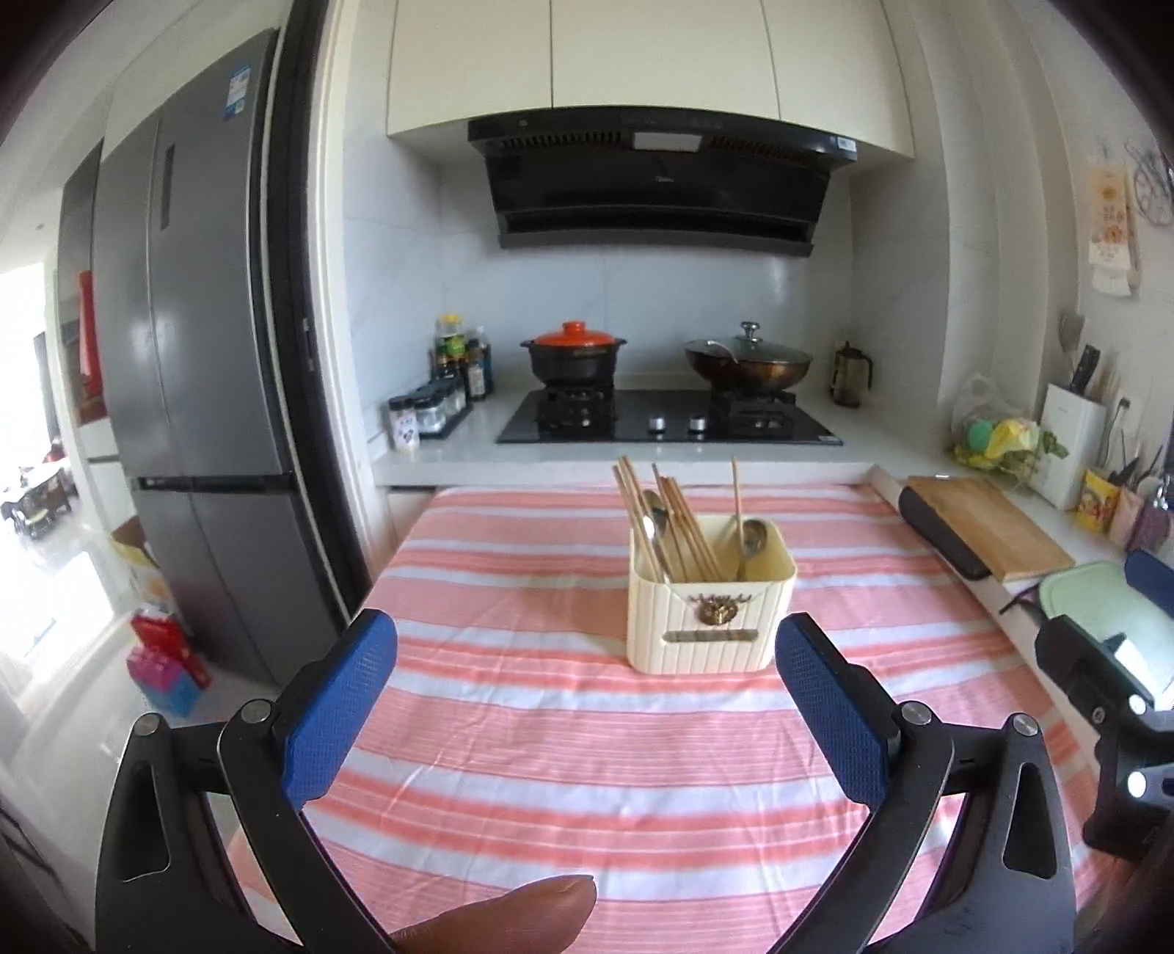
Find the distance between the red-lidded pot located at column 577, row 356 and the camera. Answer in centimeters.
97.4 centimeters
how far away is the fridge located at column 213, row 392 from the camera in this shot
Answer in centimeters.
73.3 centimeters
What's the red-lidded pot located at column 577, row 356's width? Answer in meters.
0.197 meters
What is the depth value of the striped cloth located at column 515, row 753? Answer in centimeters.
35.4 centimeters
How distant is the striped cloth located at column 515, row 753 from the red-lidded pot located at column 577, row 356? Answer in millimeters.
814 millimeters
